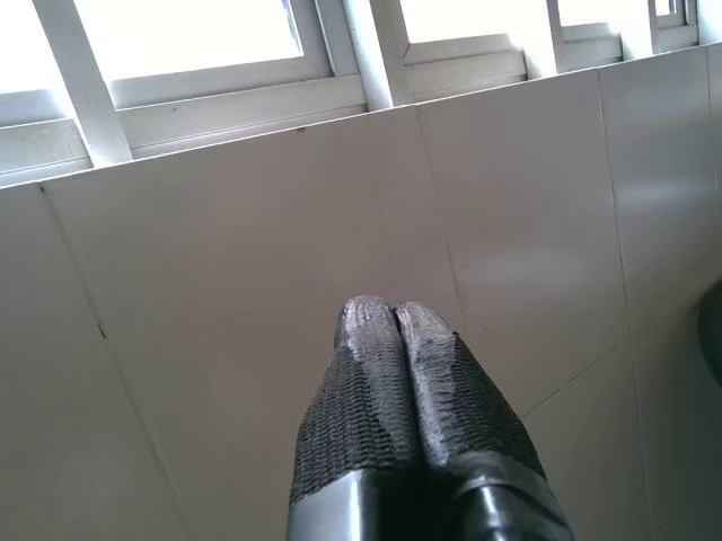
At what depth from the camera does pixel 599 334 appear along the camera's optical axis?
0.407 m

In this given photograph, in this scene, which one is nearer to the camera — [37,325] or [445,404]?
[445,404]

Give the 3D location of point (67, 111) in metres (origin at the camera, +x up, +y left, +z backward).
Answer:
(0.086, 0.162, -0.249)

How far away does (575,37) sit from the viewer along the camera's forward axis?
486 mm

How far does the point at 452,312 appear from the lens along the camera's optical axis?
304 mm

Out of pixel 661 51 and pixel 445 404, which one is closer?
pixel 445 404

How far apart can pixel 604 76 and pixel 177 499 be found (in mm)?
429

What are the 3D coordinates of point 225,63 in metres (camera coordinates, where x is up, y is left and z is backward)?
(0.137, 0.092, -0.304)

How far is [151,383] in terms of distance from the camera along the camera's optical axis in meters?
0.209

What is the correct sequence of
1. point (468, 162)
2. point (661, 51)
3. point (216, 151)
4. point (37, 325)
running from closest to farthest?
point (37, 325), point (216, 151), point (468, 162), point (661, 51)

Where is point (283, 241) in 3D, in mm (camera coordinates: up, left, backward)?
(14, 41, -237)

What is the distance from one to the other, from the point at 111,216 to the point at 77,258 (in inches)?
0.86

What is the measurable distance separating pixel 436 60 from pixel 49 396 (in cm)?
35.7

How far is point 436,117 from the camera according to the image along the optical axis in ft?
0.937

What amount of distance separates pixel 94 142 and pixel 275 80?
0.131 meters

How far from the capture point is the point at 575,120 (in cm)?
36.4

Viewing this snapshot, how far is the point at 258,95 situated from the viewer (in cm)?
30.4

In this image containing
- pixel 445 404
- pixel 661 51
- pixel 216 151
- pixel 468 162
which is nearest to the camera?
pixel 445 404

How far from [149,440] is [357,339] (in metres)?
0.180

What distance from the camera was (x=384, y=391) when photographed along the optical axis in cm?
6.4

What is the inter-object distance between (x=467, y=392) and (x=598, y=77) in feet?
1.316

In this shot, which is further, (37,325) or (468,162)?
(468,162)

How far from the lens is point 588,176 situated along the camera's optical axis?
0.378 meters
